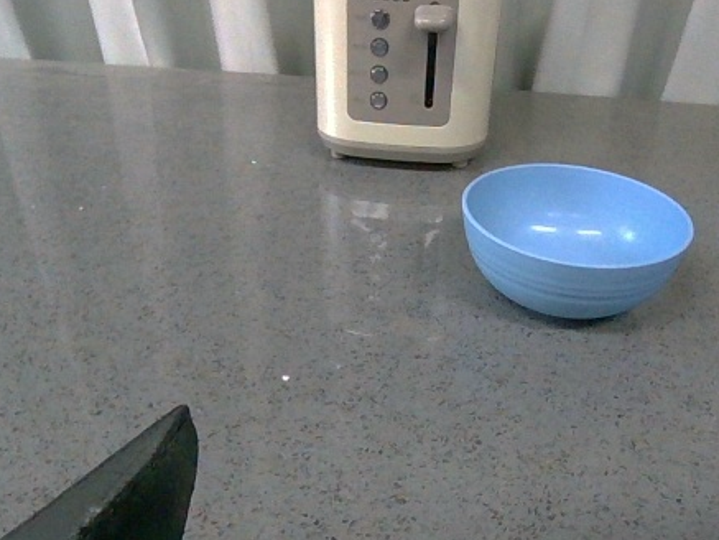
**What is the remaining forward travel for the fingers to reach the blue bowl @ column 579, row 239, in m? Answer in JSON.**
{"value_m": 0.329}

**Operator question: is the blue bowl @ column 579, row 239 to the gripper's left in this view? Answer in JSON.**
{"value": false}

